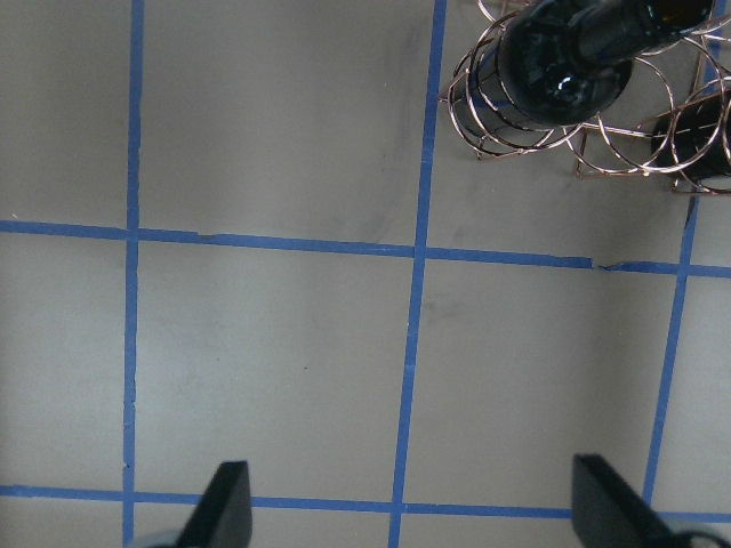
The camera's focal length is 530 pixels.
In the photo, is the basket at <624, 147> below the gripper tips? no
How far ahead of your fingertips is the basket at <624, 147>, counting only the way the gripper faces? 304 mm
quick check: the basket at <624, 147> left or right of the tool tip right
